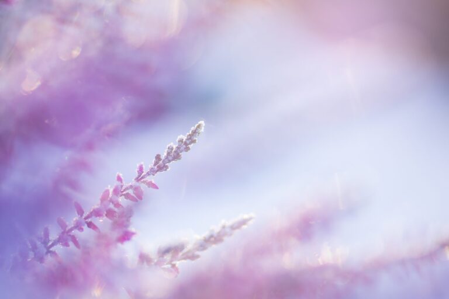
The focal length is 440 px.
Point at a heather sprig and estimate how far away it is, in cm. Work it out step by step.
Position in the image: (110, 204)
Opposite edges: (23, 260), (203, 128)
Size in pixels = √((203 - 23)² + (260 - 128)²) = 223 px
Real size ≈ 6.0 cm
Distance from the camera = focal length · real size / size in pixels = 440 · 6.0 / 223 = 11.8 cm
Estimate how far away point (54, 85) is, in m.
0.134
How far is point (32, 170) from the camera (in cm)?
13.8
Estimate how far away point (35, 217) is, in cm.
13.4
